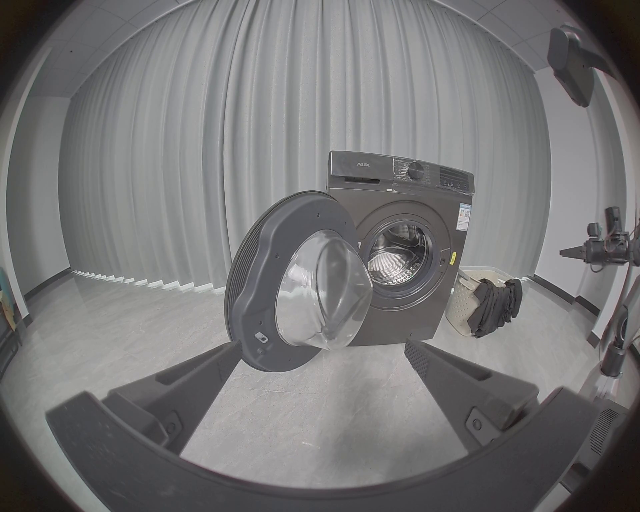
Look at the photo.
how far away is pixel x=247, y=246 from the camera in this shot
Give it in centimeters.
Answer: 27.1 centimeters
I'd like the distance from the camera to pixel x=262, y=341. Give it in centimeters.
Answer: 29.6 centimeters
Depth reading at pixel x=173, y=207, in centimeters?
Answer: 102.6 centimeters
